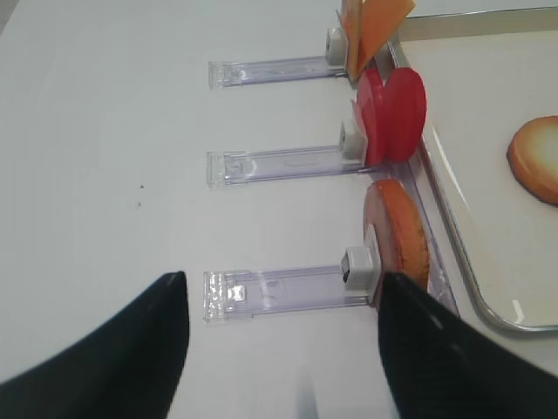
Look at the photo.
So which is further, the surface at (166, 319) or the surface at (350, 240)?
surface at (350, 240)
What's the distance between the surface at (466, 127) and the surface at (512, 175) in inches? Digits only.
2.6
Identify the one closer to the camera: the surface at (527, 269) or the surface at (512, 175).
surface at (527, 269)
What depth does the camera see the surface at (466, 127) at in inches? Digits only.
16.8
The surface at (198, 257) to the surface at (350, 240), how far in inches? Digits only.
5.0
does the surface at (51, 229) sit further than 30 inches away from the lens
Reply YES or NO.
NO
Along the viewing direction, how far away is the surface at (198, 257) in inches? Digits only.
14.1
